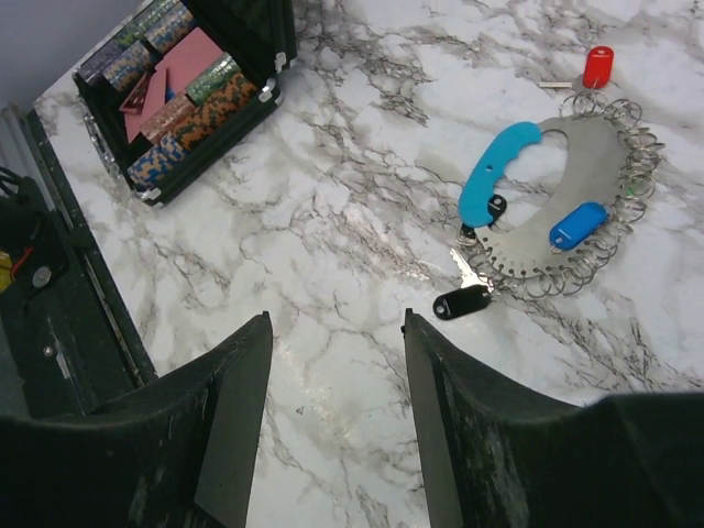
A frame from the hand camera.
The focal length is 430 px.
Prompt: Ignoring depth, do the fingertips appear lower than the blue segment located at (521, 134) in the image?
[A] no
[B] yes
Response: B

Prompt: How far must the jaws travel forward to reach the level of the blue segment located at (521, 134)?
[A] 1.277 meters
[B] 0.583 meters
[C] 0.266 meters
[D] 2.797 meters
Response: C

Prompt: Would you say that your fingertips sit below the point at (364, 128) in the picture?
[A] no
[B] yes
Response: B

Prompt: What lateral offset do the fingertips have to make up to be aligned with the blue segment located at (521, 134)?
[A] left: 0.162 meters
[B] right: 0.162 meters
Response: B

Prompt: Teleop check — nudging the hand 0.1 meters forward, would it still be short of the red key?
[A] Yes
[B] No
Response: A

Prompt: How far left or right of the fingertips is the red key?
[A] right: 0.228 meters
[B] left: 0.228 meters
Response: A

